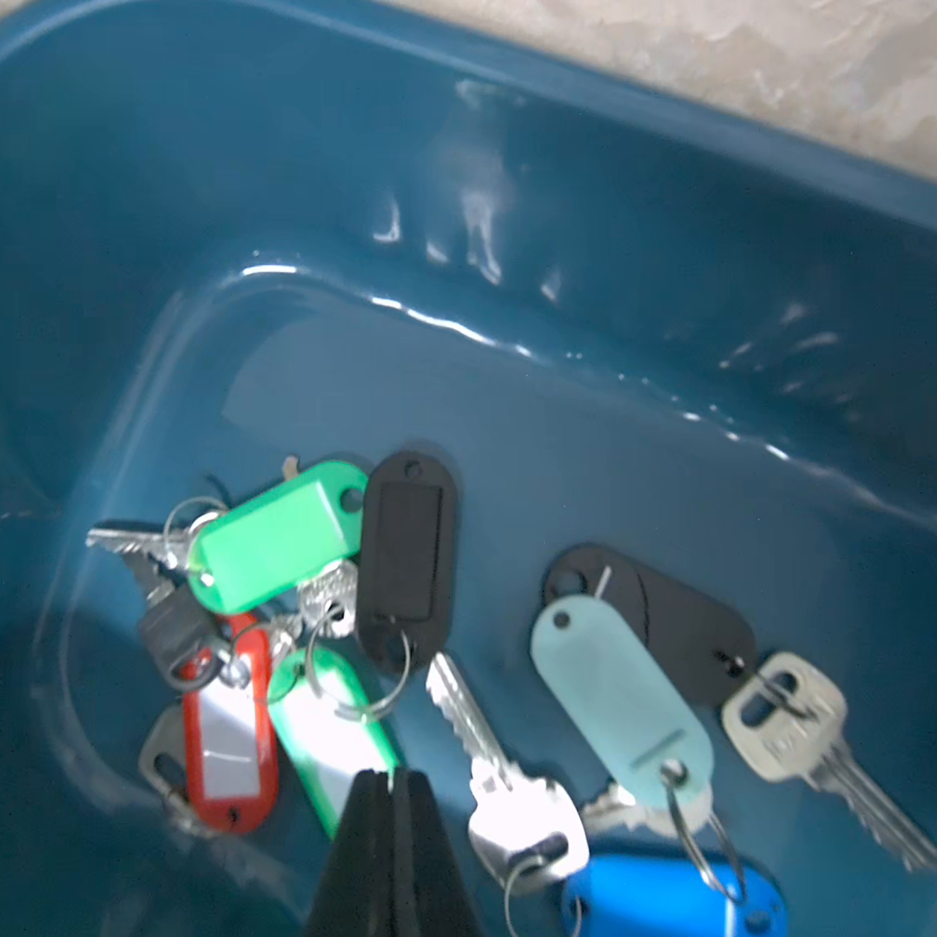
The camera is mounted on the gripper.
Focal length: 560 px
- If someone looked at this image through the back of the sheet, on which side of the silver key at <792, 745> would they see the green-tagged key at <270, 545>, left or right?
[1] left
[2] right
- [2]
- Once the picture is rotated 180 degrees, which would have the larger top-origin y pixel value, the silver key at <792, 745> or the green-tagged key at <270, 545>?
[1] the silver key
[2] the green-tagged key
- [2]
- If the arm swaps the places of the silver key at <792, 745> and the green-tagged key at <270, 545>, which way does the silver key at <792, 745> travel in the image, right or left?
[1] left
[2] right
- [1]
